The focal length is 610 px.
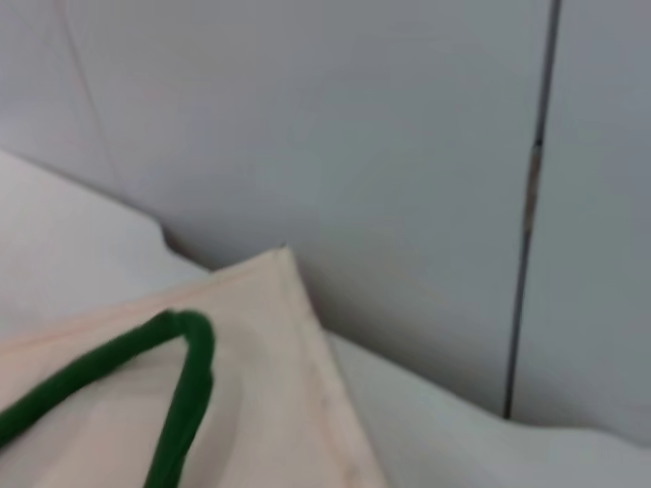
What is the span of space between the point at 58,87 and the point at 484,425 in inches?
17.66

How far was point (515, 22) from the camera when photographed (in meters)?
0.260

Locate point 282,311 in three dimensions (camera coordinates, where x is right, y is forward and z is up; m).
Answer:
(-0.033, 0.407, -0.044)

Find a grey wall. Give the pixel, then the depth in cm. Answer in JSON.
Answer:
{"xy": [356, 133], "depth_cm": 34.8}

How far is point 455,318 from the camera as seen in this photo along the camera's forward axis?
0.372 metres

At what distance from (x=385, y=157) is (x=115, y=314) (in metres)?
0.221

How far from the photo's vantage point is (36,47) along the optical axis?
0.532m

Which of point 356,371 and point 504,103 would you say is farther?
point 356,371

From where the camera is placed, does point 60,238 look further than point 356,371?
Yes

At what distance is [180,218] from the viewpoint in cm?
53.0

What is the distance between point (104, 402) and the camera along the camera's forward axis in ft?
1.219

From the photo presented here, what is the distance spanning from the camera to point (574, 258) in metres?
0.300

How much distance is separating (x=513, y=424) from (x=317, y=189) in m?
0.183

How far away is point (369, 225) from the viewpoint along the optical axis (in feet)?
1.245

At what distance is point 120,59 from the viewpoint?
46.1 cm

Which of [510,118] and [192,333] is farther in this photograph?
[192,333]

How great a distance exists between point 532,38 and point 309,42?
0.411 ft

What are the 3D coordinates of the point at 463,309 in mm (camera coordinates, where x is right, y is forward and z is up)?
(77, 364, -38)
